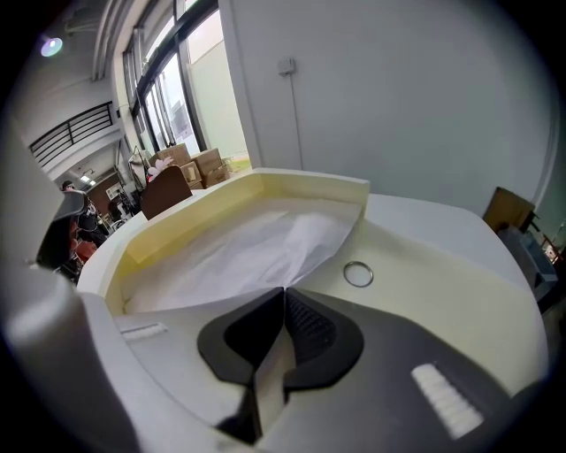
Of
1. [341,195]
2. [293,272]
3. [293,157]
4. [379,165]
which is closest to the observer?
[293,272]

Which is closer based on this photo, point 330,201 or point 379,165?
point 330,201

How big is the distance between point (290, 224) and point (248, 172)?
0.441ft

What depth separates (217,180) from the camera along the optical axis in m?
1.158

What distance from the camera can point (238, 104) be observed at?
2.174ft

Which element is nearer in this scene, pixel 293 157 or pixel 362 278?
pixel 362 278

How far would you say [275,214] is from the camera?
190 millimetres

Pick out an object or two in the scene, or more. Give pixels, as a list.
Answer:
- metal snap ring [358, 275]

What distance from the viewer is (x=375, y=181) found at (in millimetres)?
652

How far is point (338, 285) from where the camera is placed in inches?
4.27

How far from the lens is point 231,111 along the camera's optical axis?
1.017 m

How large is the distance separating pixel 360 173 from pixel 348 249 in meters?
0.701

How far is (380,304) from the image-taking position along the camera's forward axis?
8.5 cm

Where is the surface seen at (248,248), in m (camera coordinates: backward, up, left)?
(-0.155, -0.030, 0.045)

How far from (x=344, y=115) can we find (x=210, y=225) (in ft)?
2.458

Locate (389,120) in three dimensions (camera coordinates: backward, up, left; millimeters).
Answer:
(-442, 485, -491)

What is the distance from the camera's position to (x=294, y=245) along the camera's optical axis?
14.4cm

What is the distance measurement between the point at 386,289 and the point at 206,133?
196.0 cm
